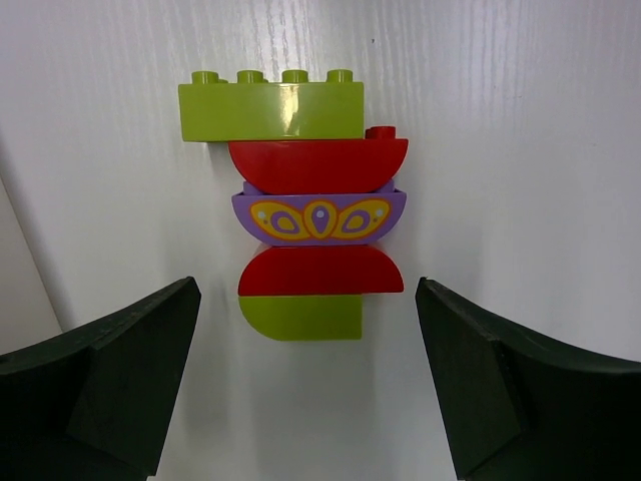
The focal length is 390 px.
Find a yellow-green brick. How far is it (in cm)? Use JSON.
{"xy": [252, 109], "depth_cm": 13.4}
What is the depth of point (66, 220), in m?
0.171
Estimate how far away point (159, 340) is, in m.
0.116
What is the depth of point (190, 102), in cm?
13.3
